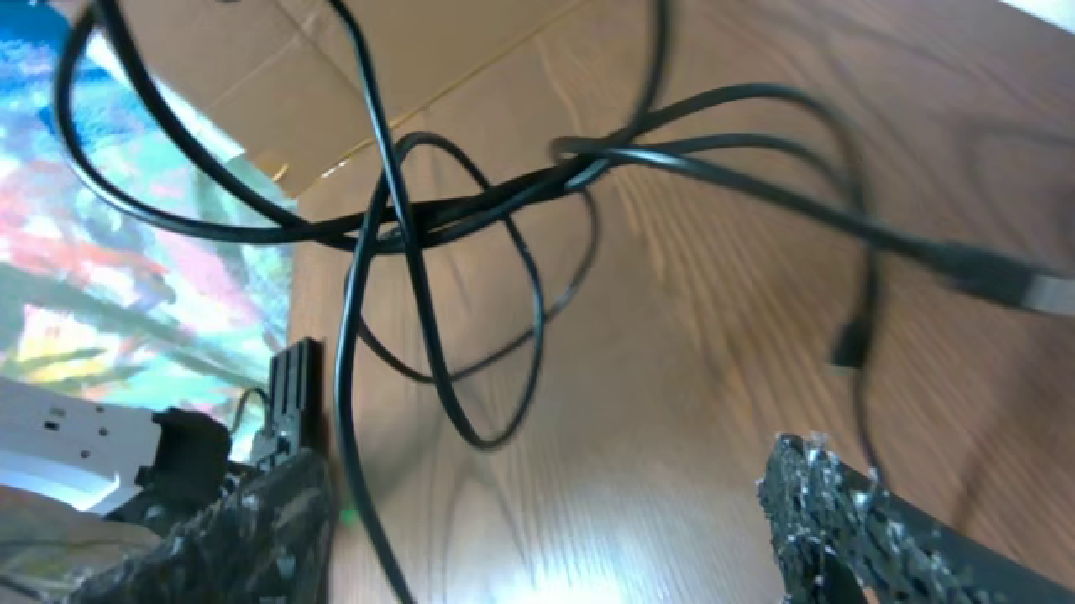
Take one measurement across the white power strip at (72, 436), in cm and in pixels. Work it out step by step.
Physical span ≈ 6.6 cm
Edges: (58, 499), (81, 399)
Span in pixels = √((81 − 58)² + (499 − 399)²) = 103 px
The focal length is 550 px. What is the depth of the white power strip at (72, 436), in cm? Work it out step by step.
Distance from the camera = focal length × physical span ÷ span in pixels = 550 × 6.6 ÷ 103 = 35.2 cm
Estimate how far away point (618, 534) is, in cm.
37.6
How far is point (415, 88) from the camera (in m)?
0.834
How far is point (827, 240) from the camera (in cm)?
41.4
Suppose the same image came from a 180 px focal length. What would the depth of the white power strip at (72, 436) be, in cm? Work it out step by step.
Distance from the camera = focal length × physical span ÷ span in pixels = 180 × 6.6 ÷ 103 = 11.5 cm
